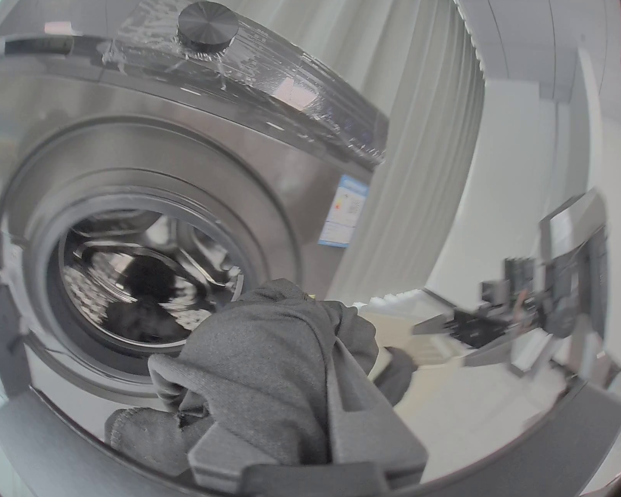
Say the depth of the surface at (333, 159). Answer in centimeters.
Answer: About 25.5 centimeters.
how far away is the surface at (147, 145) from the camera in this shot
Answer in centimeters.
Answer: About 14.3 centimeters.
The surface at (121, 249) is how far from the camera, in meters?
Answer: About 0.378 meters.
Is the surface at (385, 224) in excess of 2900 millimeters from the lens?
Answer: No.
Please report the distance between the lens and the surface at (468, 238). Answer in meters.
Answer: About 1.815 meters.
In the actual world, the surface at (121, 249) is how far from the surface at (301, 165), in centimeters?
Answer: About 49.0 centimeters.
